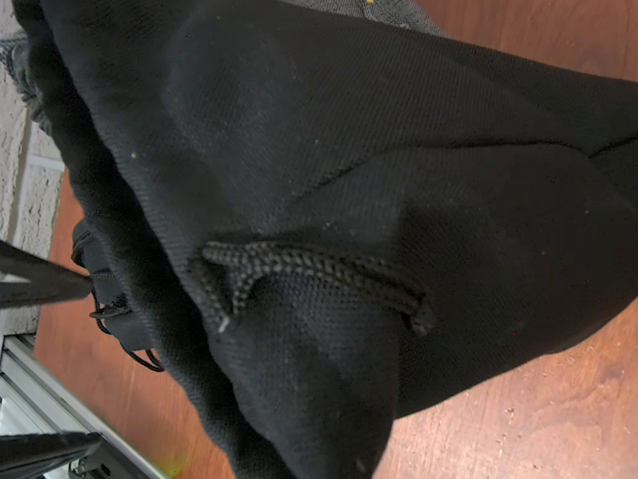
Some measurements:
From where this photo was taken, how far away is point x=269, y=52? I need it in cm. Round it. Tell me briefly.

About 11 cm.

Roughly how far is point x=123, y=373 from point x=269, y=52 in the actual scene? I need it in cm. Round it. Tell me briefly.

Around 37 cm, point to point.

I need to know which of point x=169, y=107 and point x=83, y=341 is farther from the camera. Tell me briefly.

point x=83, y=341

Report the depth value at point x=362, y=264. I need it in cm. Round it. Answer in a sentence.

Point x=362, y=264 sits about 8 cm away.

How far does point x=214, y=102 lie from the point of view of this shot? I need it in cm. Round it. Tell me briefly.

About 10 cm from the camera.

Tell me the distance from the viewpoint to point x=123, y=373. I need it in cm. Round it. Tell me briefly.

Roughly 40 cm.

